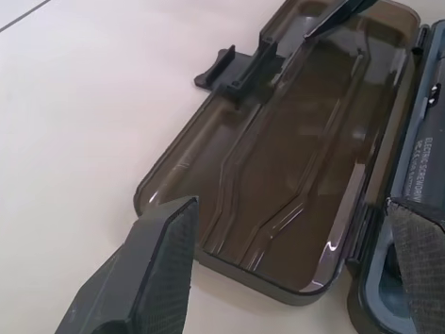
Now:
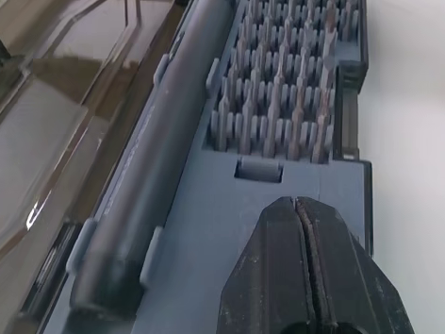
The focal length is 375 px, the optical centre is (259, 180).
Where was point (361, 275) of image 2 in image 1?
on the gripper
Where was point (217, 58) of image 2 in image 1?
out of view
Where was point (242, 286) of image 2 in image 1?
on the gripper
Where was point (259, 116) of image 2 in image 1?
out of view
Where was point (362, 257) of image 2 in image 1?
on the gripper
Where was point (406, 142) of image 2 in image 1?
out of view
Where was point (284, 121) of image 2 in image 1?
out of view
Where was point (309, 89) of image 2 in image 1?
out of view
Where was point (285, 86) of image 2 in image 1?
out of view
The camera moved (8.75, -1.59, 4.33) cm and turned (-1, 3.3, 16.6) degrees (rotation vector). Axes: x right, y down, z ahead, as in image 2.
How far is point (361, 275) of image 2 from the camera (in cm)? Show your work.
Match in image 1: it moves with the camera, so can't triangulate
Depth by eye ~ 6.4 cm
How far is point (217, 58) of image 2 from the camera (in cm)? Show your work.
Match in image 1: out of view, so can't triangulate
Depth by eye ~ 13.3 cm
